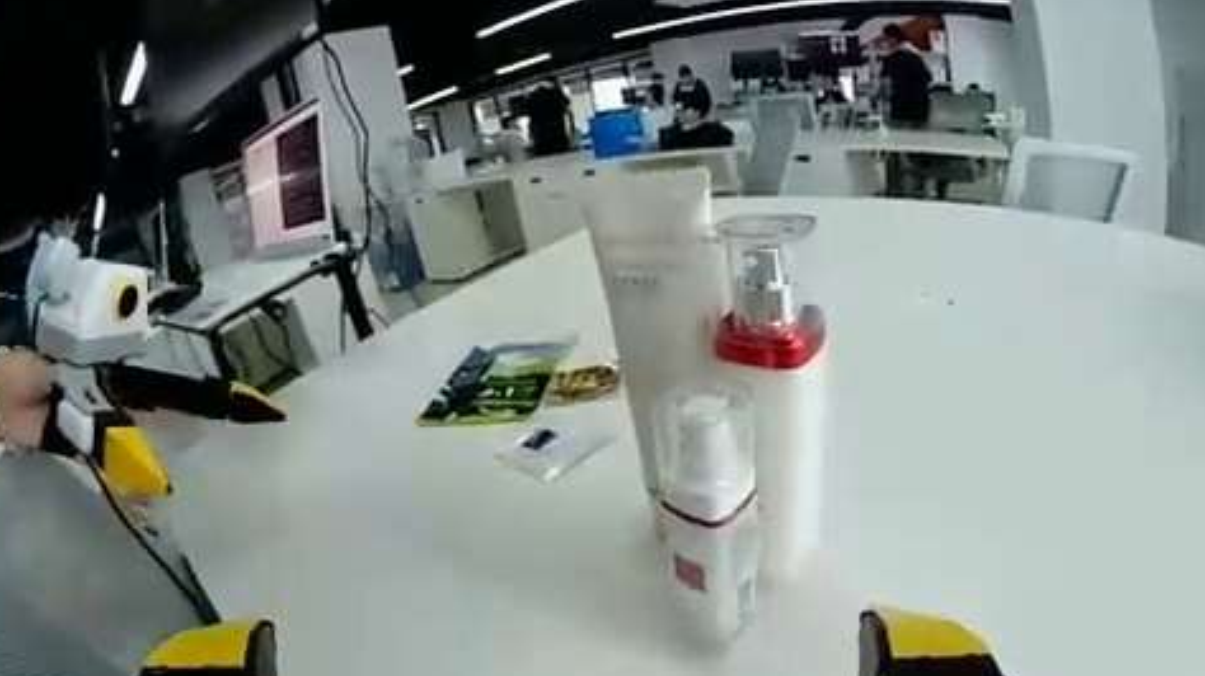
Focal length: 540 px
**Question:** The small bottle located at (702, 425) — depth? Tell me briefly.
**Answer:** 0.166 m.

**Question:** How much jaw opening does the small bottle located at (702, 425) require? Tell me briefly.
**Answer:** Maybe 0.034 m.

